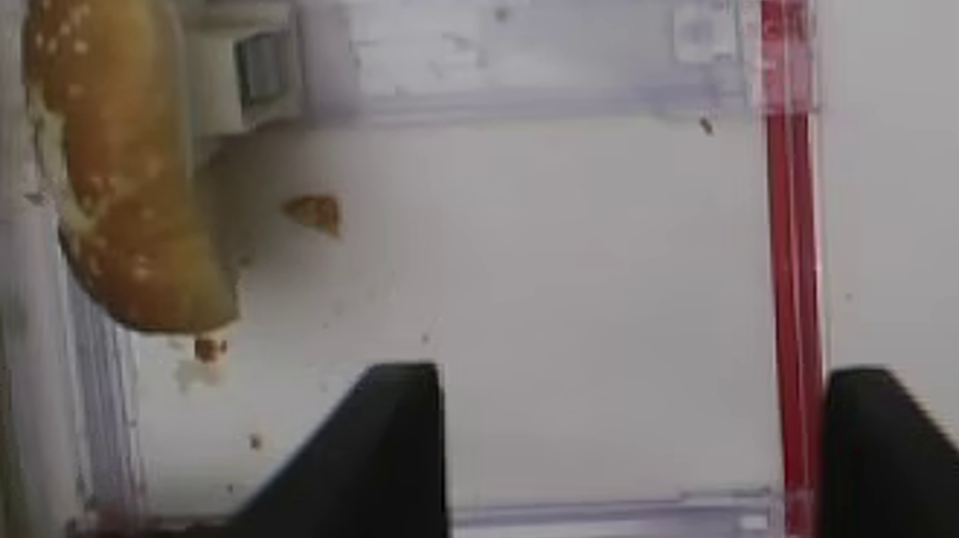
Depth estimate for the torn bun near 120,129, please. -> 247 mm.
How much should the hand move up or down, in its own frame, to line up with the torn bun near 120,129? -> 23 mm down.
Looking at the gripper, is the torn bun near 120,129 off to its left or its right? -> Left.
